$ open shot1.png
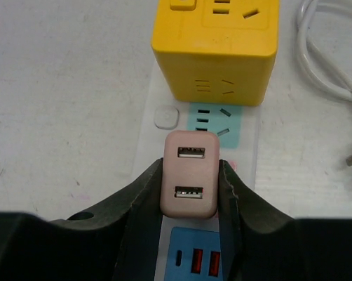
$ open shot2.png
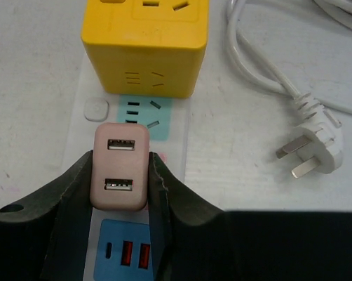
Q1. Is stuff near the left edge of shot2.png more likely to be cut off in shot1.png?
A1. no

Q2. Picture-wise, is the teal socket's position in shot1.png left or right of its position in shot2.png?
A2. right

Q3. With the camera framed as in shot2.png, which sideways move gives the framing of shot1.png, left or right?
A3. left

